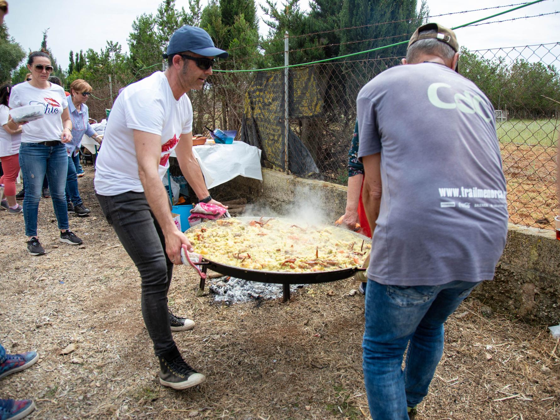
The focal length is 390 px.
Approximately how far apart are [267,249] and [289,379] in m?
0.99

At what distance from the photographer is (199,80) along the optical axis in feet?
8.67

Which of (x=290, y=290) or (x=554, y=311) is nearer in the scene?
(x=554, y=311)

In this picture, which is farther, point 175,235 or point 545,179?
point 545,179

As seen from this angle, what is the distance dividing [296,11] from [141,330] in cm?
554

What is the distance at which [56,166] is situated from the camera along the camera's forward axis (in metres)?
5.37

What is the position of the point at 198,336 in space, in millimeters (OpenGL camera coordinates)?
(-728, -1124, -3453)

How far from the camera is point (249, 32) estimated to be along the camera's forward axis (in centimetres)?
846

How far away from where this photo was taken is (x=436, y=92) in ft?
5.60

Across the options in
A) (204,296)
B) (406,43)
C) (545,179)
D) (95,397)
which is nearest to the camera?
(95,397)

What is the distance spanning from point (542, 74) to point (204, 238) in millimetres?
3428

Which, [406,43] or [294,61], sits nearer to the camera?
[406,43]

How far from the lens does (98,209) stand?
751cm

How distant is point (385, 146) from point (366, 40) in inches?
138

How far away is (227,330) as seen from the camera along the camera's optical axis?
3519mm

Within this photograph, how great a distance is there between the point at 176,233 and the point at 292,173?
161 inches

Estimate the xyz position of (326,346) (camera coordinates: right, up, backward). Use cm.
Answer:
(40, -116, -328)

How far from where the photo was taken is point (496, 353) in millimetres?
3095

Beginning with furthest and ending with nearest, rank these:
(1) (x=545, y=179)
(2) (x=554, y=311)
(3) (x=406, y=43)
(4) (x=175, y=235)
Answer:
(1) (x=545, y=179)
(3) (x=406, y=43)
(2) (x=554, y=311)
(4) (x=175, y=235)

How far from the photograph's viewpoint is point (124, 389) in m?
2.79

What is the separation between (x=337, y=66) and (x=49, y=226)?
5.32 m

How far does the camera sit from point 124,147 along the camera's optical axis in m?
2.52

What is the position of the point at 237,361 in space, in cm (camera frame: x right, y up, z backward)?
(-34, -121, -310)
